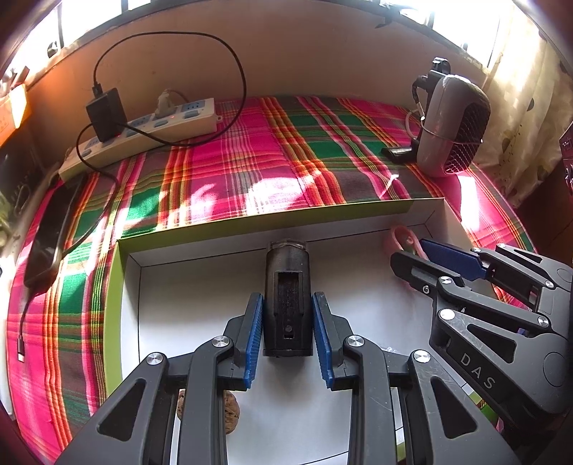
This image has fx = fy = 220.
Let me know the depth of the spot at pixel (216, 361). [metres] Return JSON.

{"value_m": 0.069}

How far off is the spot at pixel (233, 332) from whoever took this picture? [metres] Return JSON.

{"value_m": 0.086}

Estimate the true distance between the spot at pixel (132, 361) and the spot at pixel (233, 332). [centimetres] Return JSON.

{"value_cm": 7.4}

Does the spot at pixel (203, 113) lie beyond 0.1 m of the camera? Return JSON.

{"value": true}

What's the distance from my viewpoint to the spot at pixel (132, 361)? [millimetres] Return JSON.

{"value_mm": 92}

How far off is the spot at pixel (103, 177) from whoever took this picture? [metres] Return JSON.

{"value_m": 0.196}

